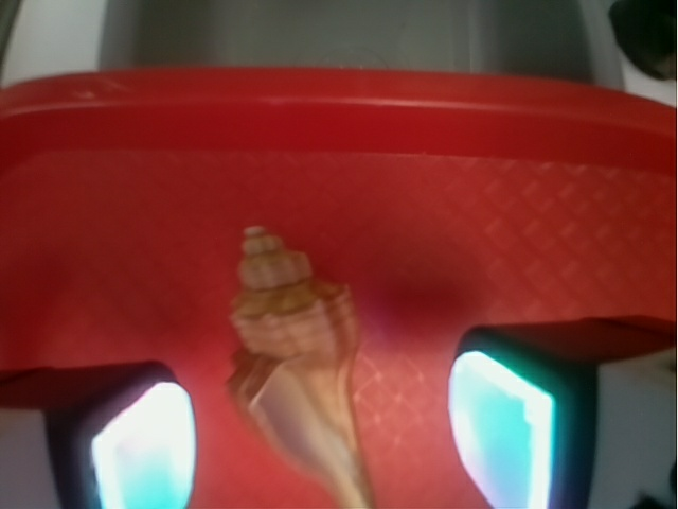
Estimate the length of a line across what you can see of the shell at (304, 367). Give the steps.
Physical size ~ 2.6 cm
Opposite edges: (232, 374), (353, 363)
Size in pixels = sqrt((353 - 232)**2 + (374 - 363)**2) = 121 px
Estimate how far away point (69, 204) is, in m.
0.101
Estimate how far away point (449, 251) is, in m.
0.098
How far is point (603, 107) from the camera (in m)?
0.086
